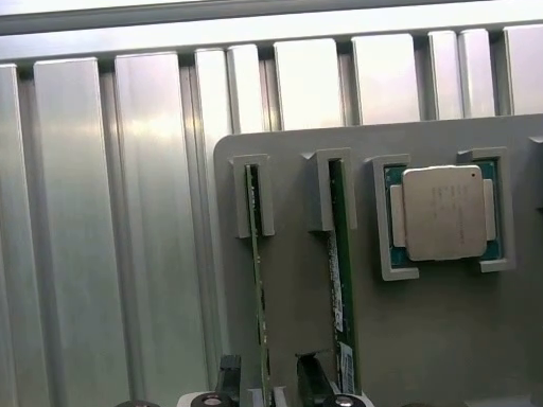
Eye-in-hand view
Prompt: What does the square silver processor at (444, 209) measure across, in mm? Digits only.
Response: 38

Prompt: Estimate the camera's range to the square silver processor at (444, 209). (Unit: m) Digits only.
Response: 0.191

